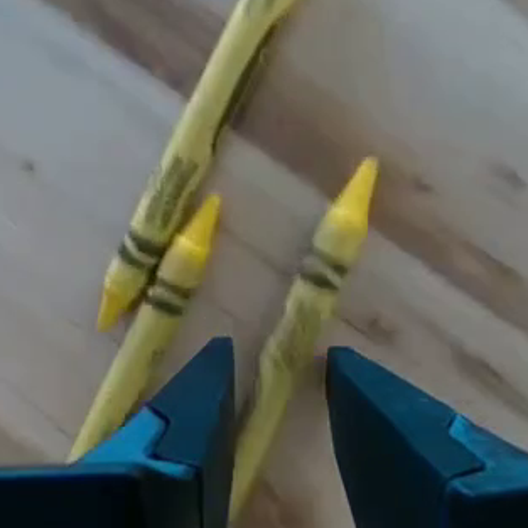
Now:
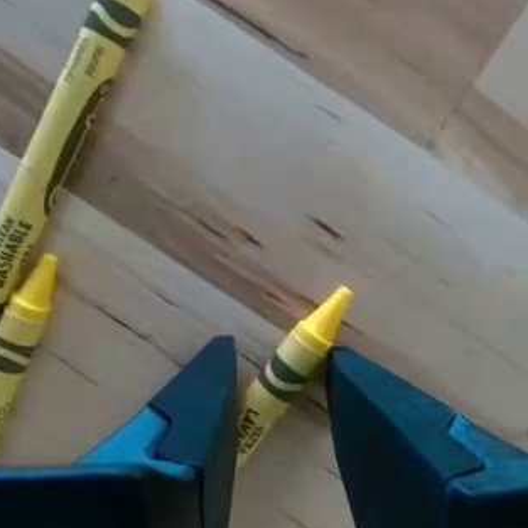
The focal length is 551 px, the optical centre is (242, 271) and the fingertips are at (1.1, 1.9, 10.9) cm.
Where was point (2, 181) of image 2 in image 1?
[168, 121]
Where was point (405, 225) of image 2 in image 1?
out of view
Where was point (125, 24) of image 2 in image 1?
out of view
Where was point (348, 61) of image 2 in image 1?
out of view
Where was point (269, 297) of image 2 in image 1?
[435, 245]
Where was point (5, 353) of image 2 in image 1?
[165, 294]
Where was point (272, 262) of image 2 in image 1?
[443, 210]
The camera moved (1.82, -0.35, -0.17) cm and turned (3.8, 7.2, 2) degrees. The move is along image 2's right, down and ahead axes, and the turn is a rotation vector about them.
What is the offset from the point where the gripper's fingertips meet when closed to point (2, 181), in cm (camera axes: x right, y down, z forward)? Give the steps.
In image 1: (168, 121)
Lens distortion: small
Corrected for the turn = (168, 121) rotated by (-3.8, -7.2, -2) degrees = (93, 160)
Parallax in x = 93 - 2 = 91 px
Pixels from centre = 93 - 242 = -149 px
Depth = (focal length × move right - pixels from centre × move ahead) / parallax = (551 × 1.82 - (-149) × (-0.17)) / 91 = (1002.82 - 25.33) / 91 = 977.49 / 91 = 10.7 cm
Right of the camera = (x - centre x) × depth / focal length = (2 - 242) × 10.7 / 551 = -4.7 cm
Down from the camera = (y - centre y) × depth / focal length = (181 - 271) × 10.7 / 551 = -1.7 cm
Offset = (right, down, depth) - fingertips = (-4.7, -1.7, 10.7) - (1.1, 1.9, 10.9) = (-5.8, -3.6, -0.2) cm
Between the fingers? no
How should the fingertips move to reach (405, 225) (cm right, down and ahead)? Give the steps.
In image 1: out of view, so can't triangulate
Depth ≈ 10.3 cm
Right of the camera = (x - centre x) × depth / focal length = (405 - 242) × 10.3 / 551 = 3.0 cm
Down from the camera = (y - centre y) × depth / focal length = (225 - 271) × 10.3 / 551 = -0.9 cm
Offset = (right, down, depth) - fingertips = (3.0, -0.9, 10.3) - (1.1, 1.9, 10.9) = (1.9, -2.8, -0.6) cm
Between the fingers? no
